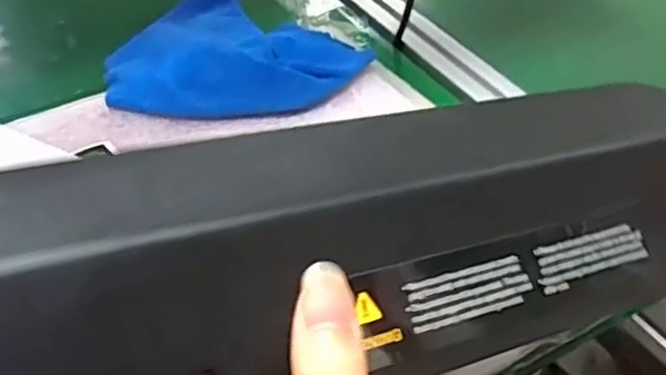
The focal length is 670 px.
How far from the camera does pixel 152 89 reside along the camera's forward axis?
0.51m

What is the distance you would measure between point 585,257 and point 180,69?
373 mm

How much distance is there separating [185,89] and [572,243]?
0.36 metres

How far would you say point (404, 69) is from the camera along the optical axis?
587 mm

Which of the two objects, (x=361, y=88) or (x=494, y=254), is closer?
(x=494, y=254)

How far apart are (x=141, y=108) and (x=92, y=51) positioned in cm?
11.7

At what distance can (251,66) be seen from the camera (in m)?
0.50

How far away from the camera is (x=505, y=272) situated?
7.81 inches

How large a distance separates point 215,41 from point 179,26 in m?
0.06

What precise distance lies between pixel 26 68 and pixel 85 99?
0.288 ft

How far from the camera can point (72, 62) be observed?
56.1 cm

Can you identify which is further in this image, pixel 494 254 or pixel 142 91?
pixel 142 91

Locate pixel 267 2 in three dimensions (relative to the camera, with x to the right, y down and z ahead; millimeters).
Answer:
(-66, -175, 645)

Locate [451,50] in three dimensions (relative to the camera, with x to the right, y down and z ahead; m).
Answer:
(0.097, -0.115, 0.594)

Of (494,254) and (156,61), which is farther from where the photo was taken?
(156,61)

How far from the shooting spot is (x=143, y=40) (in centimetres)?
55.1

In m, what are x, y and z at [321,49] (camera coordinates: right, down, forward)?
(-0.012, -0.110, 0.548)

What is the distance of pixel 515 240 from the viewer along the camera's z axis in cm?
20.2

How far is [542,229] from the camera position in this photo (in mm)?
208

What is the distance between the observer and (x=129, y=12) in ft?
2.01

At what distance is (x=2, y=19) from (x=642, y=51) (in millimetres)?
765
